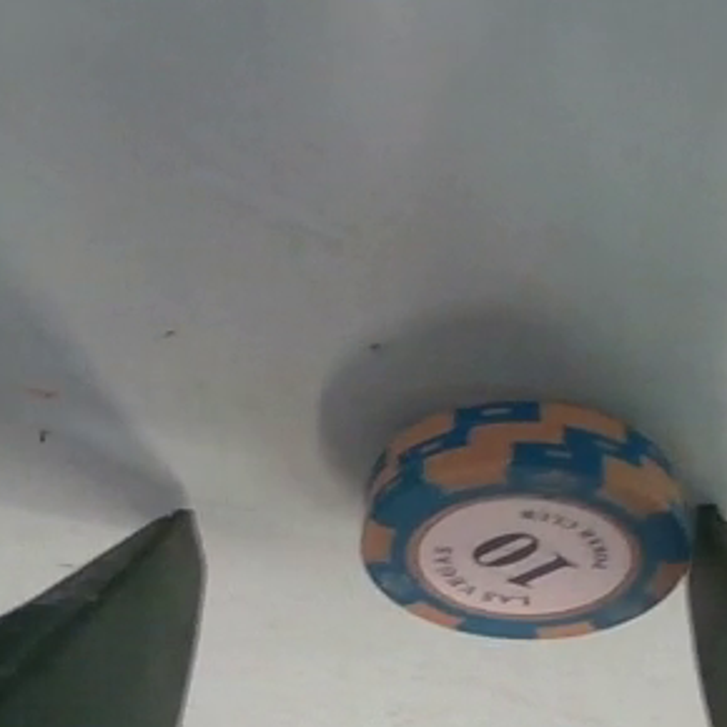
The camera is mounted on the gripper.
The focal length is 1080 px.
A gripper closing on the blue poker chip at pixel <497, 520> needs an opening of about 38mm.
